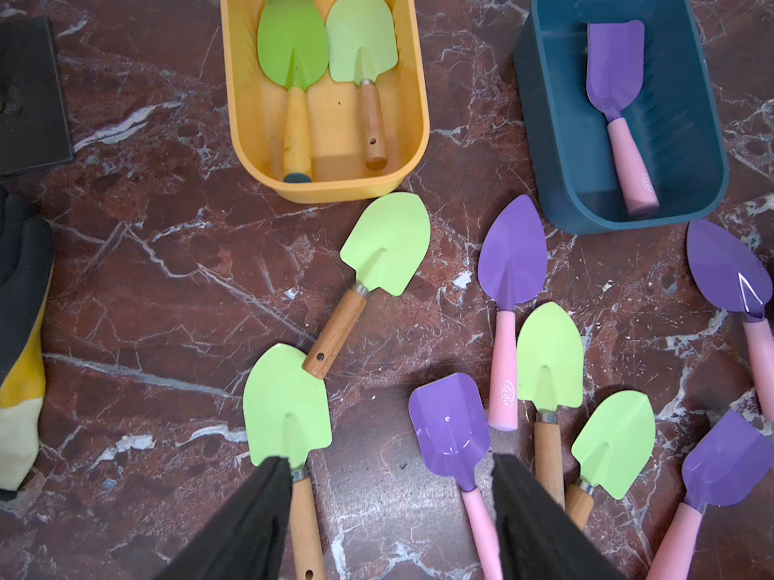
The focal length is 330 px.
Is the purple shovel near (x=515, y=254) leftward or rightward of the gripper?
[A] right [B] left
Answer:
[A]
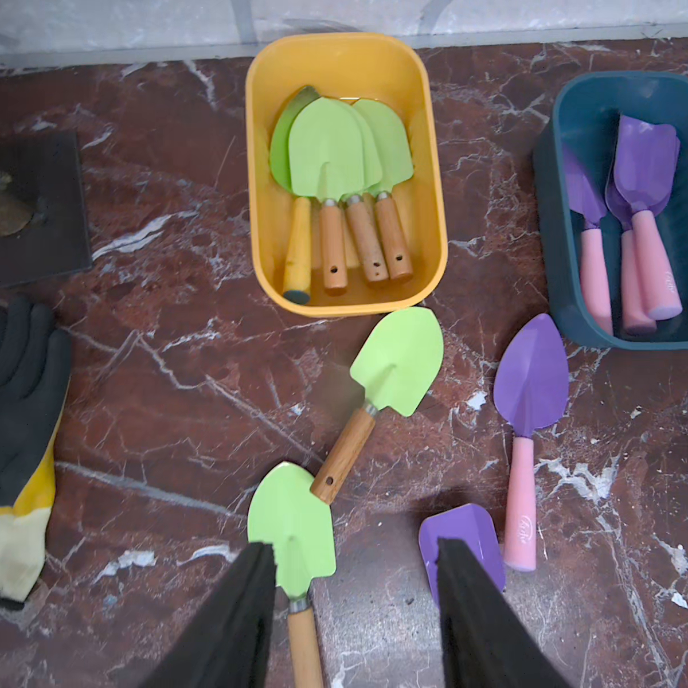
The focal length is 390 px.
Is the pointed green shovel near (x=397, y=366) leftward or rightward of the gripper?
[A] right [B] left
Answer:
[A]
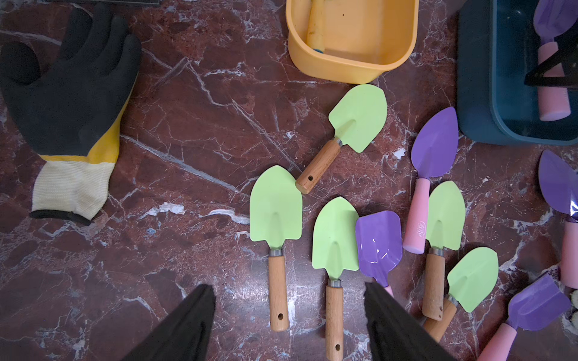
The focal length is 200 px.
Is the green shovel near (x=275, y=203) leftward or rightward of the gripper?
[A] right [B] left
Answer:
[B]
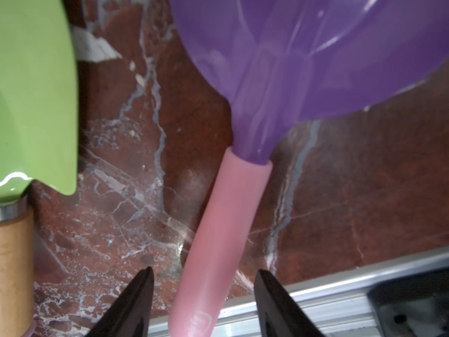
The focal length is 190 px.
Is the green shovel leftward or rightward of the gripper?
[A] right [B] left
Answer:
[B]
